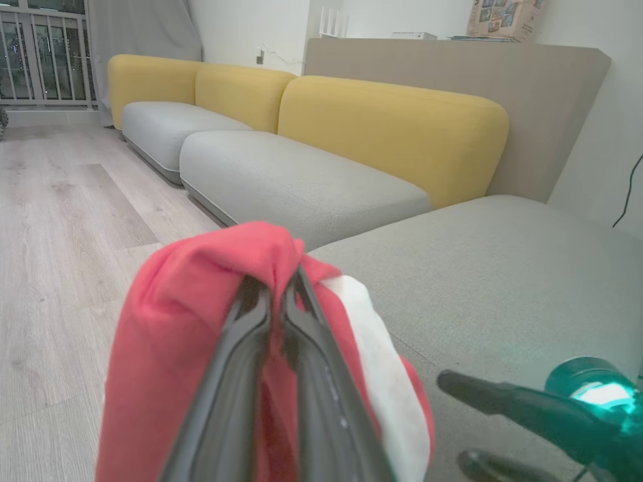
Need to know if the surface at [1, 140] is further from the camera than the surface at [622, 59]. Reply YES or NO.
YES.
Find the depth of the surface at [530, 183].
1.32 meters.
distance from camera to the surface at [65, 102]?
2.89 meters.
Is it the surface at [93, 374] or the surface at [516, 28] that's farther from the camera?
The surface at [516, 28].
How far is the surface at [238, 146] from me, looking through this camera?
1.38 meters.
